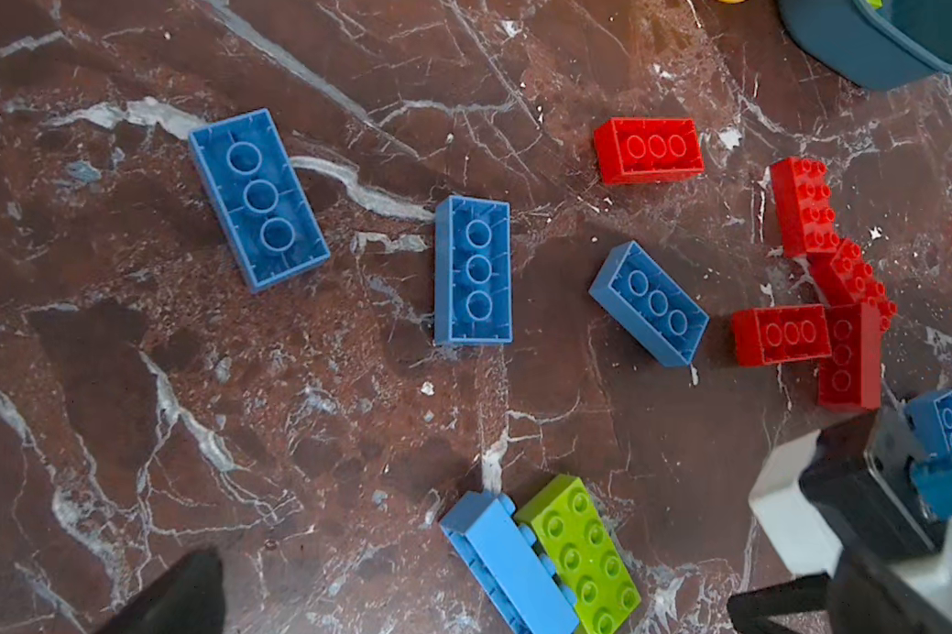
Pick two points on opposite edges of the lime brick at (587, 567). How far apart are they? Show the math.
Physical span ≈ 6.9 cm
Endpoints: (543, 489), (620, 625)
Apparent span = √((620 - 543)² + (625 - 489)²) = 156 px
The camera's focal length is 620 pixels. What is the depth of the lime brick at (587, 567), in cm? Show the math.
Distance = focal length × physical span / apparent span = 620 × 6.9 / 156 = 27.4 cm
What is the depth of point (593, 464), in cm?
32.4
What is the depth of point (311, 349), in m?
0.268
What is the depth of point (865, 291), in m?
0.437
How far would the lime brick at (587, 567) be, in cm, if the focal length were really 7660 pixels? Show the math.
Distance = focal length × physical span / apparent span = 7660 × 6.9 / 156 = 338.8 cm
